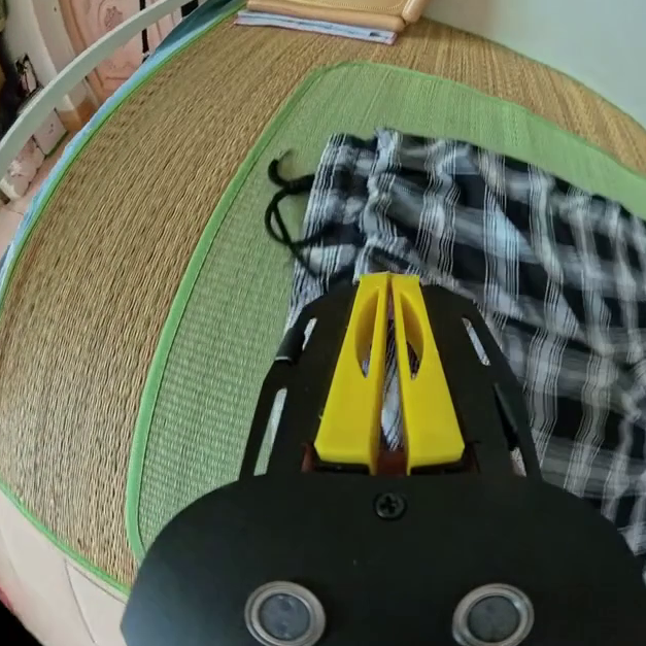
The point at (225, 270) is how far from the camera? about 22.0 centimetres
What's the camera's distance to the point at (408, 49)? about 30.9 centimetres
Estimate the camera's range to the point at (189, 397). about 19.7 centimetres
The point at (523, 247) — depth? about 21.7 centimetres
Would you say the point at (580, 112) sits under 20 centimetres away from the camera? no
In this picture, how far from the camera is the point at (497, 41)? about 32.6 centimetres
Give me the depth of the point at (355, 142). about 24.6 centimetres
